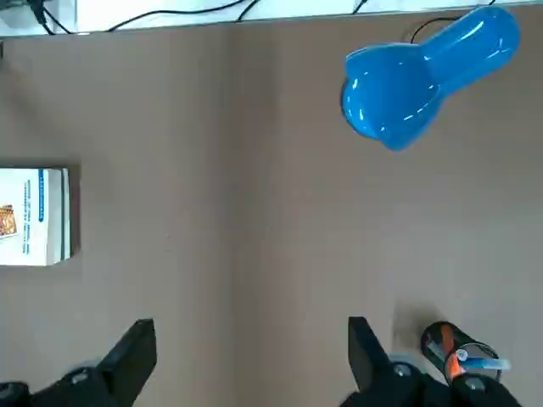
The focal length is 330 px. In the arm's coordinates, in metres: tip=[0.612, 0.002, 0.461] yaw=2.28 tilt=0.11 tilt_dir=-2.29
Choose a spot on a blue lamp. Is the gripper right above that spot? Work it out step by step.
Blue lamp: pixel (399, 84)
Going straight down, the gripper lands at: (273, 233)
Offset right in the picture ~ 0.119 m
Offset up in the picture ~ 0.159 m
Picture right, in the arm's axes = (cos(yaw), sin(yaw)) = (cos(2.28), sin(2.28)) = (-0.651, 0.759)
Picture up, in the arm's axes = (-sin(yaw), cos(yaw)) = (-0.759, -0.651)
Move = offset right * picture right + offset up * picture up = 0.119 * (-0.651, 0.759) + 0.159 * (-0.759, -0.651) = (-0.198, -0.013) m
Goal = tip + move = (0.612, 0.002) + (-0.198, -0.013) = (0.414, -0.011) m
Distance to move = sqrt((-0.198)**2 + (-0.013)**2) = 0.198 m
Lined up (within 0.02 m)? 0.198 >= 0.02, so no
